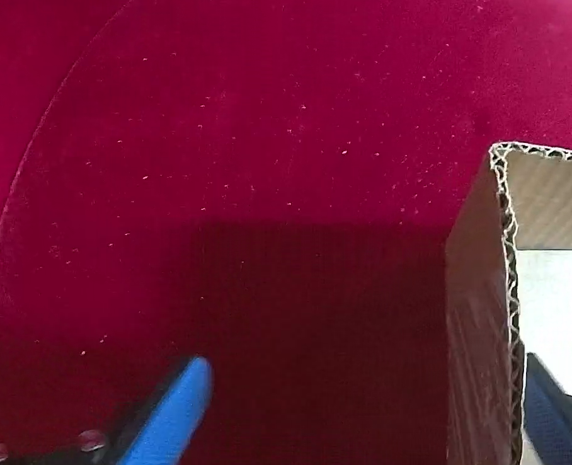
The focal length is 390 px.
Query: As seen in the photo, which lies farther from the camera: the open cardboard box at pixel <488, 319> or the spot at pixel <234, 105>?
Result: the spot at pixel <234, 105>
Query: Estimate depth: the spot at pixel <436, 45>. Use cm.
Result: 20.0 cm
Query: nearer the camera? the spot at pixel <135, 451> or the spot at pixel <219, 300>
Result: the spot at pixel <135, 451>
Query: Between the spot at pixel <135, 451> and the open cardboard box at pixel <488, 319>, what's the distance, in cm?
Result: 9.4 cm
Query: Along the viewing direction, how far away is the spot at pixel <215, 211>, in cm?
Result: 18.5 cm
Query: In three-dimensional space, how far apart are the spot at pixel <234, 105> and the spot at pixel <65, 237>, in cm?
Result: 12.6 cm
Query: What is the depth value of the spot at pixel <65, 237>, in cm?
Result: 20.4 cm
